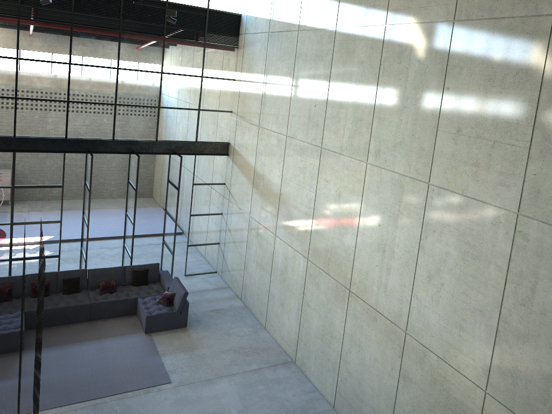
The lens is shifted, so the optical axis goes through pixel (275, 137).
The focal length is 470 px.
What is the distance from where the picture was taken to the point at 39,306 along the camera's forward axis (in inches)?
273

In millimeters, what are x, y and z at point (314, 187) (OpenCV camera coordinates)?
(754, 992, 9387)

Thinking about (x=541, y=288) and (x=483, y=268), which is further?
(x=483, y=268)

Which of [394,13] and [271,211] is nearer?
[394,13]

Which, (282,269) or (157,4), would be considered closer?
(282,269)

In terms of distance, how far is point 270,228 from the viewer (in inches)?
431

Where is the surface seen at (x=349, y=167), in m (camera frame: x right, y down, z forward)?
(1.31, 0.53, 8.40)

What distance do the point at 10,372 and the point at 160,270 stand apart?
517cm

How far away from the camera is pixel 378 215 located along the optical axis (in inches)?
303

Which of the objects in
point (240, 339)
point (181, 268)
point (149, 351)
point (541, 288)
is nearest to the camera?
point (541, 288)

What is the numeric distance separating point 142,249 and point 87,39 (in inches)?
273

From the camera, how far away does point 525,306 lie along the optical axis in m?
5.42

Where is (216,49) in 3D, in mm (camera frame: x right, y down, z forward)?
(-1581, -2372, 12667)

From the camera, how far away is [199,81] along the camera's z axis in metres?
12.6

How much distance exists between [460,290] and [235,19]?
9.06 meters

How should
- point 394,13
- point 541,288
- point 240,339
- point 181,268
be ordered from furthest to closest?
point 181,268
point 240,339
point 394,13
point 541,288

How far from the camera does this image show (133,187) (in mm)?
11997

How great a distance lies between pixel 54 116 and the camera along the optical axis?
437 inches

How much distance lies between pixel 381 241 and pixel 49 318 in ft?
24.1

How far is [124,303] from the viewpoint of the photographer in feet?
35.5

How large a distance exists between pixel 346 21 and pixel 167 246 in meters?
7.93

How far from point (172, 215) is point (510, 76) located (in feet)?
30.9

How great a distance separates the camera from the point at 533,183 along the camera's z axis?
5.39 m
